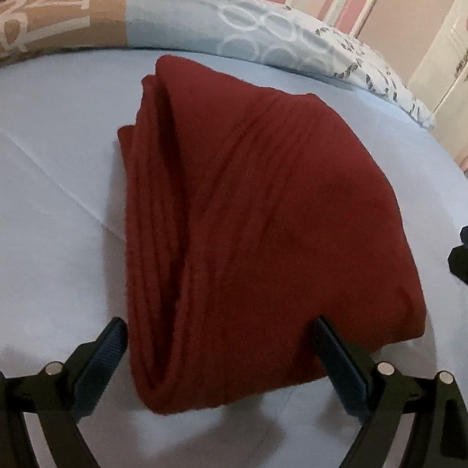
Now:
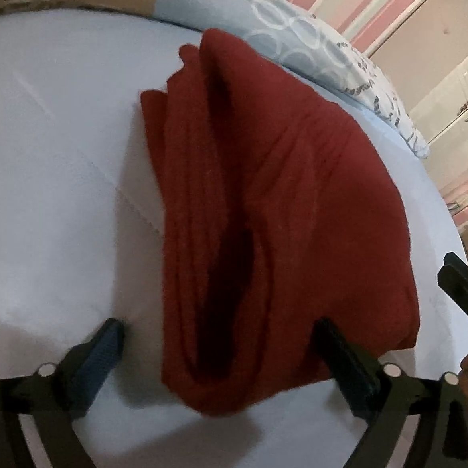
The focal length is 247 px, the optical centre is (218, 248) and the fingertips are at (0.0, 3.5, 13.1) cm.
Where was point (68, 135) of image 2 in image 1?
[58, 181]
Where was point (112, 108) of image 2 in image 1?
[94, 149]
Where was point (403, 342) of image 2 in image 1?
[404, 333]
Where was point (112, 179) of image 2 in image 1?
[98, 216]
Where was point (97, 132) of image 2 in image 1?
[82, 175]
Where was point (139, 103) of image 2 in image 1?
[117, 140]
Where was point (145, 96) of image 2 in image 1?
[121, 133]
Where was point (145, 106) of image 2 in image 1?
[122, 142]
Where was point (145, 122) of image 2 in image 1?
[123, 158]
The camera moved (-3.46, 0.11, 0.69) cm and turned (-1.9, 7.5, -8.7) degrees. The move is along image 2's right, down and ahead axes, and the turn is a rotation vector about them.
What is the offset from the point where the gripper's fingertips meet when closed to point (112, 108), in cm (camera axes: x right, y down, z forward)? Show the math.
Same point in image 1: (94, 149)
Lens distortion: noticeable, but triangulation still works here
Corrected for the turn = (94, 149) rotated by (1.9, -7.5, 8.7) degrees = (67, 109)
Disparity in x = 67 - 112 = -45 px
Pixels from centre = 67 - 218 = -151 px
Depth = (focal length × move right - pixels from centre × move ahead) / disparity = (247 × (-3.46) - (-151) × 0.69) / (-45) = (-854.62 - (-104.19)) / (-45) = -750.43 / (-45) = 16.7 cm
Right of the camera ≈ -8.8 cm
Down from the camera ≈ -11.6 cm
Offset = (right, down, depth) - fingertips = (-8.8, -11.6, 16.7) - (0.0, 3.5, 13.1) = (-8.8, -15.1, 3.6) cm
Between the fingers? no
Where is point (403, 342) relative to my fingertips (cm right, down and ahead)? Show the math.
Same point in image 1: (404, 333)
Lens distortion: too large to triangulate
Depth by eye ≈ 13.7 cm
Right of the camera ≈ 14.1 cm
Down from the camera ≈ 7.1 cm
Offset = (right, down, depth) - fingertips = (14.1, 7.1, 13.7) - (0.0, 3.5, 13.1) = (14.1, 3.6, 0.6) cm
Between the fingers? no
